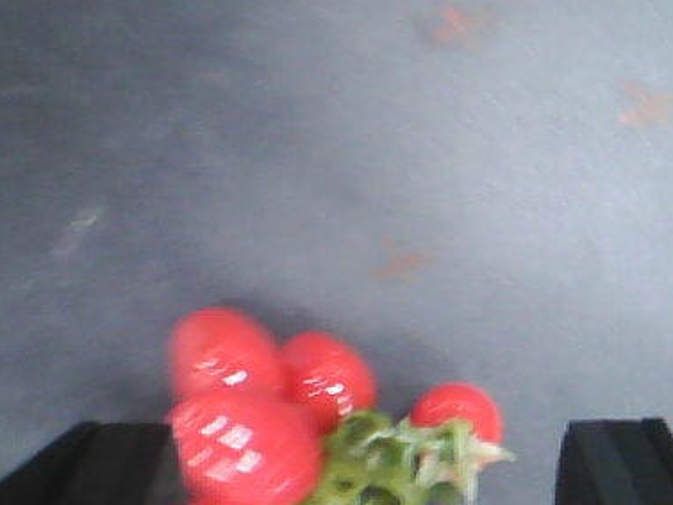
Question: How far is point (575, 157) from me, looking through this camera?
Answer: Approx. 22.4 centimeters

Question: depth from camera for point (261, 150)
Answer: Approx. 23.1 centimeters

Question: Depth to point (13, 56), please.
Answer: Approx. 24.0 centimeters

Question: Find the depth of point (479, 52).
Answer: Approx. 23.0 centimeters

Question: Find the real distance, not the image one, between point (575, 157) and point (261, 150).
Answer: Approx. 8.1 centimeters

Question: From the camera, how far is point (200, 291)?
Answer: Approx. 22.7 centimeters

Question: Point (152, 243) from point (500, 59), distance?
Answer: Approx. 10.2 centimeters

